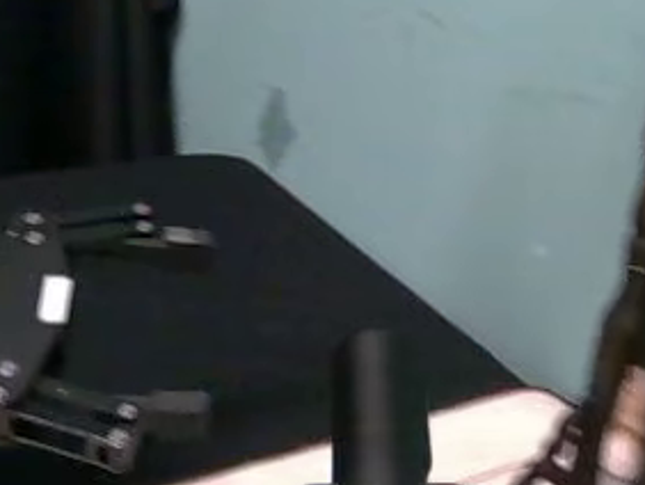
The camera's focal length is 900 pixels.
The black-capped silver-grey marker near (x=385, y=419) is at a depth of 17.1cm.
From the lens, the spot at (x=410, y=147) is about 62.1cm away.
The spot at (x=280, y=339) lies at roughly 56.5cm from the camera.
